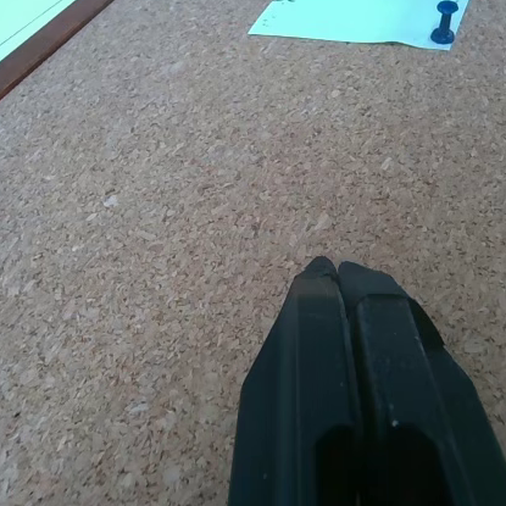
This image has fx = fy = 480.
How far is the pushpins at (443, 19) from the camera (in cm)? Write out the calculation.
True size ≈ 1.4 cm
Endpoints: (441, 43), (446, 0)
Apparent size = sqrt((446 - 441)^2 + (43 - 0)^2) = 43 px
Depth = focal length * true size / apparent size = 480 * 1.4 / 43 = 15.6 cm
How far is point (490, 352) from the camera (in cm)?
9.4
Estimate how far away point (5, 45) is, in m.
0.23
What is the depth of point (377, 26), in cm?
17.3
